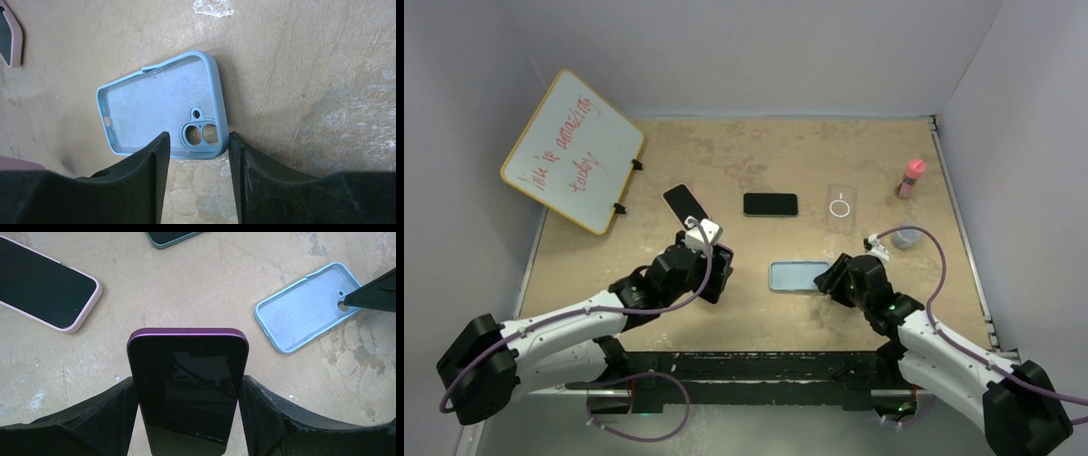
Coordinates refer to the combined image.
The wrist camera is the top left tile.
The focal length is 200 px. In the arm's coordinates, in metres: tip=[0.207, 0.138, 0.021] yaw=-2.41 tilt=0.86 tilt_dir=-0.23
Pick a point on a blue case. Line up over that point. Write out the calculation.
Blue case: at (149, 107)
Where the gripper would land: (209, 131)
Offset right in the picture ≈ -0.062 m
Offset up in the picture ≈ 0.013 m
Picture right, in the arm's axes = (cos(yaw), sin(yaw)) = (cos(-2.41), sin(-2.41)) = (-0.744, -0.668)
Picture up, in the arm's axes = (-sin(yaw), cos(yaw)) = (0.668, -0.744)
Move = offset right × picture right + offset up × picture up = -0.062 × (-0.744, -0.668) + 0.013 × (0.668, -0.744) = (0.055, 0.032) m
Goal = tip + move = (0.207, 0.138) + (0.055, 0.032) = (0.262, 0.170) m
Distance to move = √(0.055² + 0.032²) = 0.064 m
Already lined up (within 0.02 m)? 0.064 ≥ 0.02, so no
